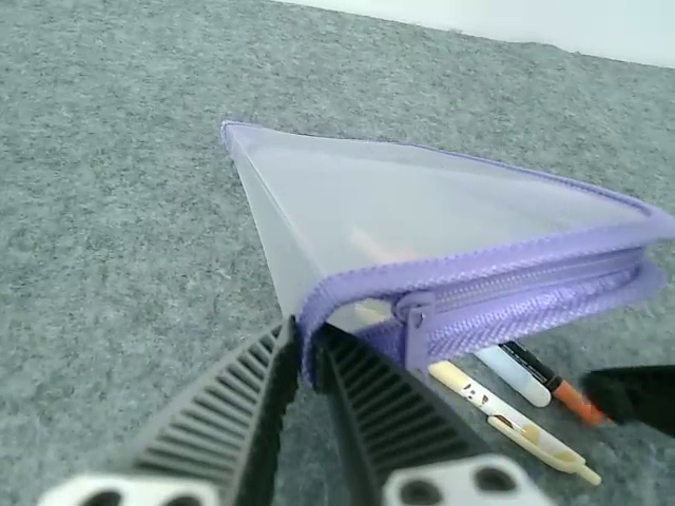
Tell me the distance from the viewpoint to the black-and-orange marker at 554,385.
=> The black-and-orange marker at 554,385 lies at roughly 10.1 in from the camera.
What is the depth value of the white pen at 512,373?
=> The distance from the camera to the white pen at 512,373 comes out to 10.1 in.
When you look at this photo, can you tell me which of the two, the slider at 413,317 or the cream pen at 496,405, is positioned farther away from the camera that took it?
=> From the camera's viewpoint, the farther of the slider at 413,317 and the cream pen at 496,405 is the cream pen.
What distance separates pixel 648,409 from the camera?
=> The picture puts pixel 648,409 at a depth of 8.8 in.
